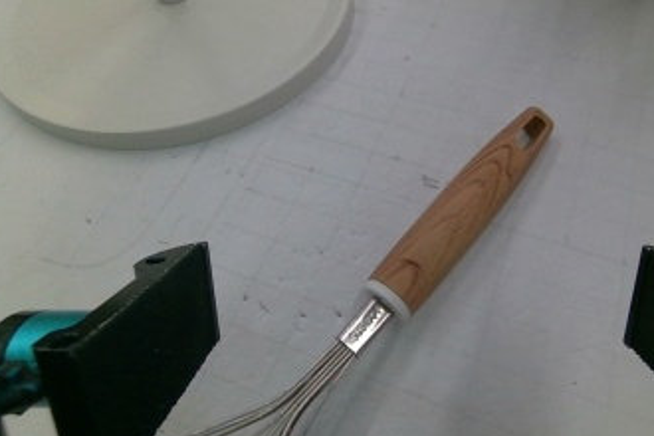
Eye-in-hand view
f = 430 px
How broad is the handle seen at [429, 250] in cm? No need to be exact. Tell me briefly.
Answer: Probably around 2 centimetres.
